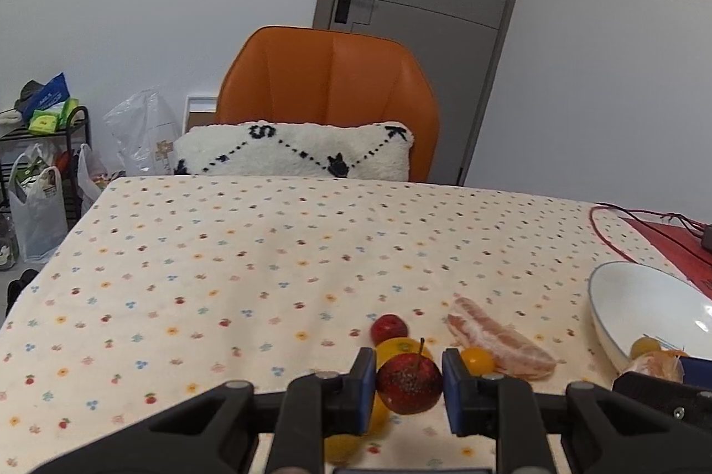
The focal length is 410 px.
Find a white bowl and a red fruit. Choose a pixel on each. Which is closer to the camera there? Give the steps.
White bowl: at (633, 299), depth ≈ 36.4 cm
Red fruit: at (387, 326), depth ≈ 26.2 cm
Depths: 26.2 < 36.4
Closer: red fruit
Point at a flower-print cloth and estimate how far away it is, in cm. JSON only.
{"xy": [184, 284], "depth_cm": 27.2}
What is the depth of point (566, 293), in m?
0.379
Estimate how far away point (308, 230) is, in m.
0.375
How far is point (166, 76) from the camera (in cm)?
141.2
